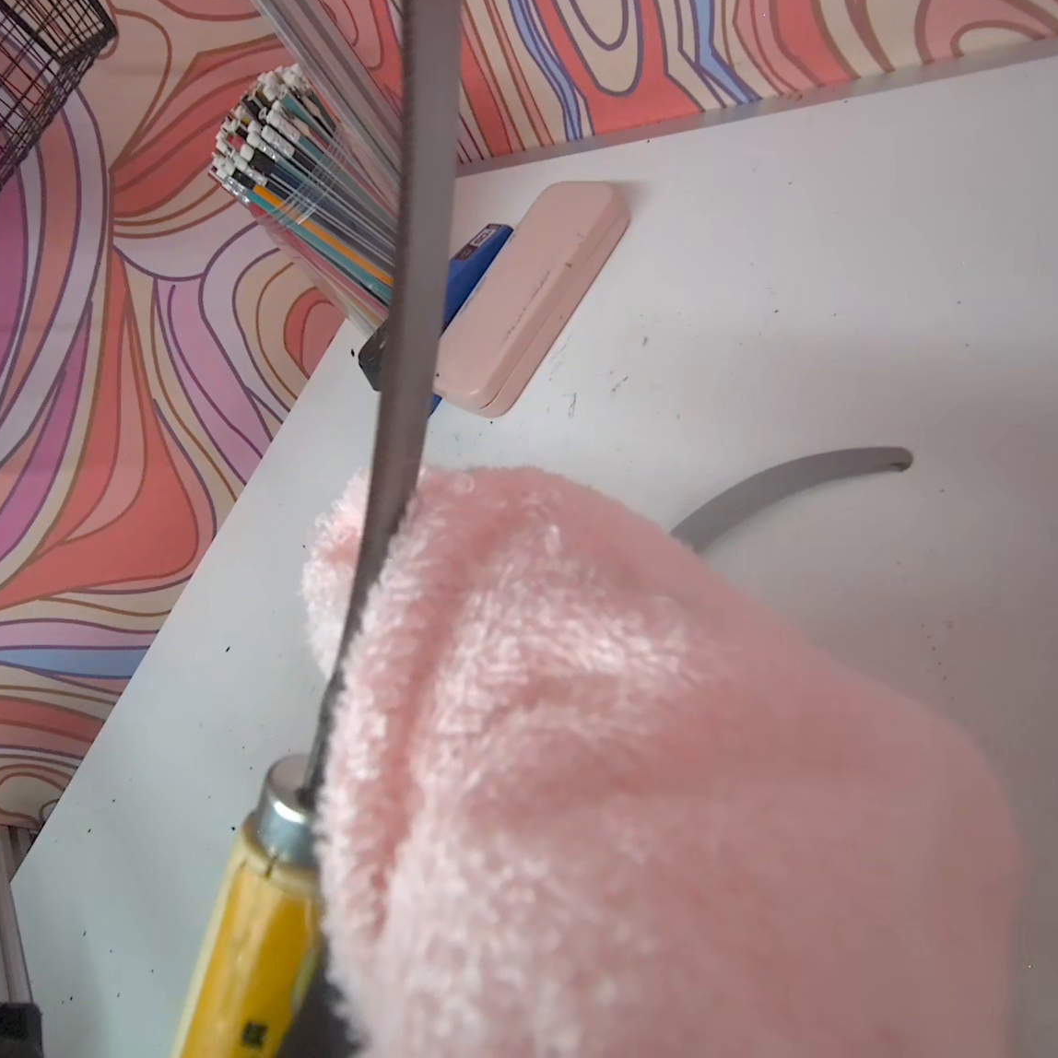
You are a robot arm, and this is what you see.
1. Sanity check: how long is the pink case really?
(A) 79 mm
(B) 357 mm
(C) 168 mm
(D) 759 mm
(C)
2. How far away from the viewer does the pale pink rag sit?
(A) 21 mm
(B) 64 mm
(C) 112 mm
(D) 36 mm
(B)
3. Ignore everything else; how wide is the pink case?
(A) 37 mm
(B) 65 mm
(B)
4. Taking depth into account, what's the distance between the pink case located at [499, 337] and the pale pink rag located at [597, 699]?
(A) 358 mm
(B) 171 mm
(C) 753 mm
(A)
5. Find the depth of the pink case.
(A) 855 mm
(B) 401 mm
(B)
